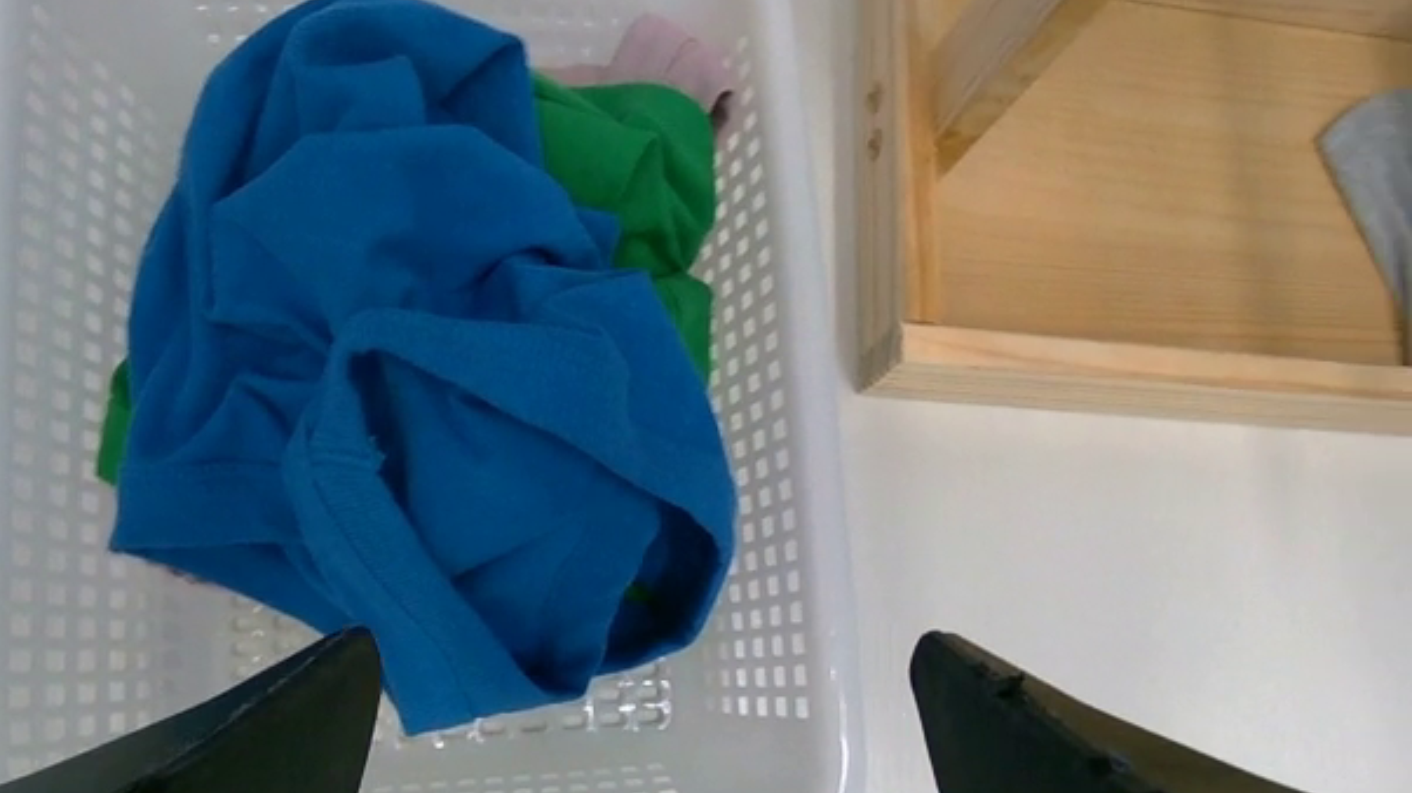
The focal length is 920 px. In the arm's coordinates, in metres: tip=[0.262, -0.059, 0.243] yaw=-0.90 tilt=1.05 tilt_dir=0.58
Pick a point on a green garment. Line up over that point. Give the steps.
Green garment: pixel (627, 148)
Where the gripper would land: (581, 673)
Offset right in the image ≈ 0.008 m
Offset up in the image ≈ 0.170 m
Image right, in the arm's axes = (cos(yaw), sin(yaw)) = (cos(-0.90), sin(-0.90)) = (0.622, -0.783)
Image up, in the arm's axes = (-sin(yaw), cos(yaw)) = (0.783, 0.622)
Move = offset right × image right + offset up × image up = 0.008 × (0.622, -0.783) + 0.170 × (0.783, 0.622) = (0.138, 0.099) m
Target = tip + move = (0.262, -0.059) + (0.138, 0.099) = (0.400, 0.040) m
Distance to move = √(0.138² + 0.099²) = 0.170 m
Lined up before moving (within 0.02 m)? 0.170 ≥ 0.02, so no
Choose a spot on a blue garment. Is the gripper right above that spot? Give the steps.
Blue garment: pixel (430, 430)
Where the gripper would land: (581, 673)
Offset right in the image ≈ -0.046 m
Offset up in the image ≈ 0.062 m
Image right, in the arm's axes = (cos(yaw), sin(yaw)) = (cos(-0.90), sin(-0.90)) = (0.622, -0.783)
Image up, in the arm's axes = (-sin(yaw), cos(yaw)) = (0.783, 0.622)
Move = offset right × image right + offset up × image up = -0.046 × (0.622, -0.783) + 0.062 × (0.783, 0.622) = (0.020, 0.075) m
Target = tip + move = (0.262, -0.059) + (0.020, 0.075) = (0.282, 0.016) m
Distance to move = √(0.020² + 0.075²) = 0.078 m
Lined up (within 0.02 m)? 0.078 ≥ 0.02, so no
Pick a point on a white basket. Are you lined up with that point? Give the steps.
White basket: pixel (700, 782)
Where the gripper would land: (581, 673)
Offset right in the image ≈ 0.046 m
Offset up in the image ≈ -0.038 m
Image right, in the arm's axes = (cos(yaw), sin(yaw)) = (cos(-0.90), sin(-0.90)) = (0.622, -0.783)
Image up, in the arm's axes = (-sin(yaw), cos(yaw)) = (0.783, 0.622)
Move = offset right × image right + offset up × image up = 0.046 × (0.622, -0.783) + (-0.038) × (0.783, 0.622) = (-0.001, -0.060) m
Target = tip + move = (0.262, -0.059) + (-0.001, -0.060) = (0.261, -0.119) m
Distance to move = √((-0.001)² + (-0.060)²) = 0.060 m
Lined up (within 0.02 m)? 0.060 ≥ 0.02, so no
